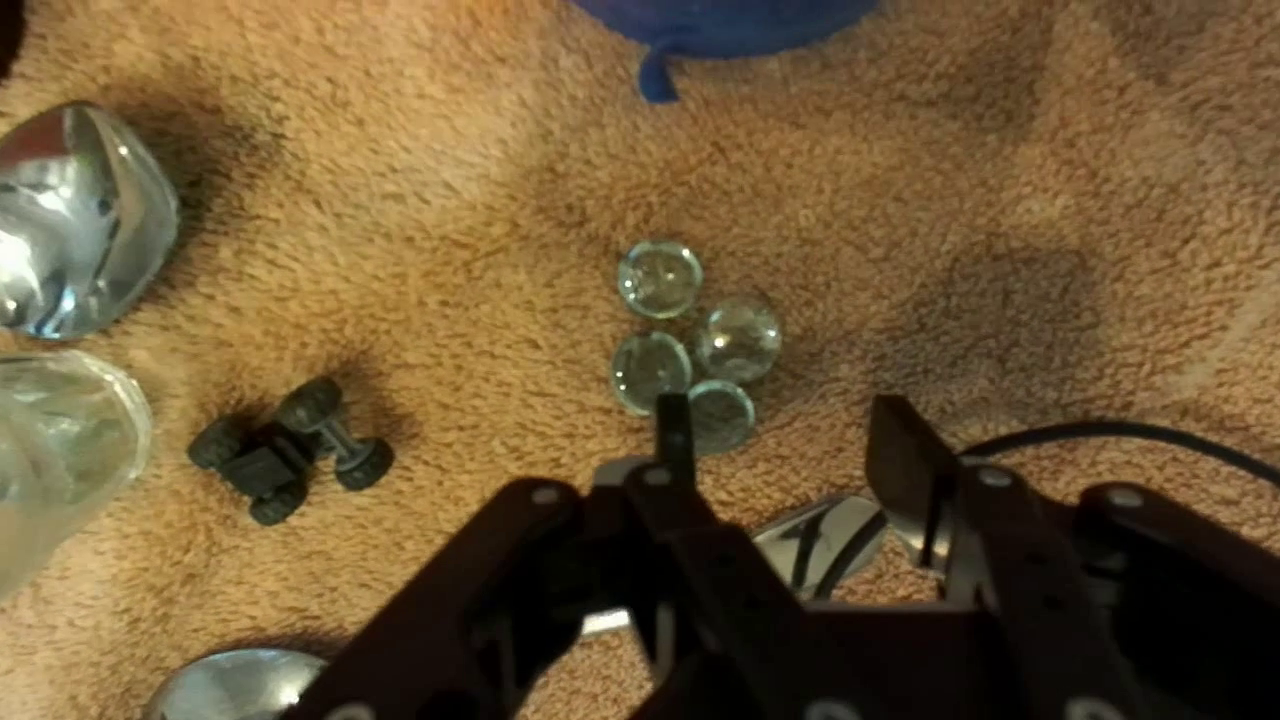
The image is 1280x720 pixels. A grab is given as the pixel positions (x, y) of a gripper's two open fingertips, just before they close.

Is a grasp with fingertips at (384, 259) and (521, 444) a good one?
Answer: No

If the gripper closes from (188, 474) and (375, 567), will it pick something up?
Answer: No

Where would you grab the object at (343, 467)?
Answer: [[275, 333], [416, 511]]

